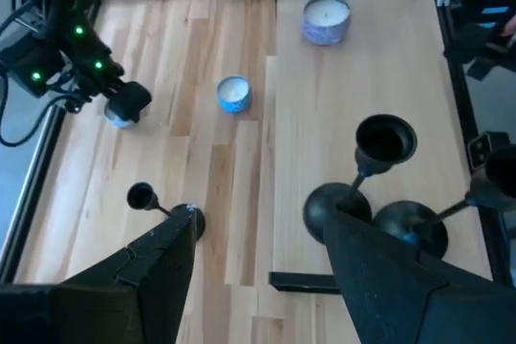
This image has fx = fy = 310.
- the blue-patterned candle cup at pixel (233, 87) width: 61 mm
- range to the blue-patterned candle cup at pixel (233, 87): 562 mm
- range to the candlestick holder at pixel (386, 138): 178 mm
